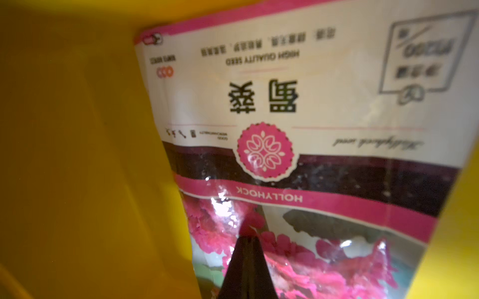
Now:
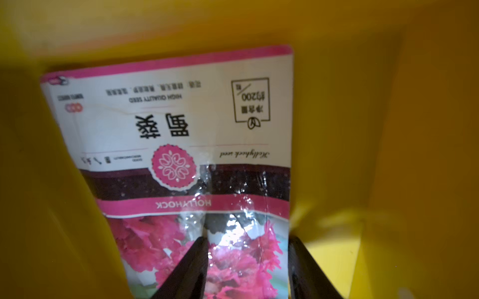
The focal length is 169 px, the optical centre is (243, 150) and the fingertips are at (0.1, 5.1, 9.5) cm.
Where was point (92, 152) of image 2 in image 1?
[178, 124]
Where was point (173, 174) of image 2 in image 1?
[260, 161]
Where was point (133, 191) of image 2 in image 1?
[215, 171]
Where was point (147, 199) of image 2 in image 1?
[228, 182]
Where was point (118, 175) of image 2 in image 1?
[202, 152]
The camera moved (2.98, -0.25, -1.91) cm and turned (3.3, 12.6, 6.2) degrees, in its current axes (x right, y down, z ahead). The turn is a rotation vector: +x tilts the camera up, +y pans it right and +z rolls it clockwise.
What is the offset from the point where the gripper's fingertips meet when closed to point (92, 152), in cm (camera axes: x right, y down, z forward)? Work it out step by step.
Match in image 1: (178, 124)
Lens distortion: small
With the camera's turn undone = (178, 124) rotated by (-3.3, -12.6, -6.2) degrees = (129, 141)
Parallax in x = 129 − 92 = 37 px
Pixels from centre = 129 − 243 = -114 px
Depth = (focal length × move right − pixels from centre × move ahead) / parallax = (169 × 2.98 − (-114) × (-1.91)) / 37 = (503.62 − 217.74) / 37 = 285.88 / 37 = 7.7 cm
Right of the camera = (x − centre x) × depth / focal length = (92 − 243) × 7.7 / 169 = -6.9 cm
Down from the camera = (y − centre y) × depth / focal length = (152 − 150) × 7.7 / 169 = 0.1 cm
Offset = (right, down, depth) − fingertips = (-6.9, 0.1, 7.7) − (0.1, 5.1, 9.5) = (-7.0, -5.0, -1.8) cm
Between the fingers? no
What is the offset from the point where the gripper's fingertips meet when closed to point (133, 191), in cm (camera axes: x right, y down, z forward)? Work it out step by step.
Match in image 1: (215, 171)
Lens distortion: small
With the camera's turn undone = (215, 171) rotated by (-3.3, -12.6, -6.2) degrees = (178, 188)
Parallax in x = 178 − 133 = 45 px
Pixels from centre = 178 − 243 = -65 px
Depth = (focal length × move right − pixels from centre × move ahead) / parallax = (169 × 2.98 − (-65) × (-1.91)) / 45 = (503.62 − 124.15) / 45 = 379.47 / 45 = 8.4 cm
Right of the camera = (x − centre x) × depth / focal length = (133 − 243) × 8.4 / 169 = -5.5 cm
Down from the camera = (y − centre y) × depth / focal length = (191 − 150) × 8.4 / 169 = 2.0 cm
Offset = (right, down, depth) − fingertips = (-5.5, 2.0, 8.4) − (0.1, 5.1, 9.5) = (-5.6, -3.1, -1.1) cm
Between the fingers? no
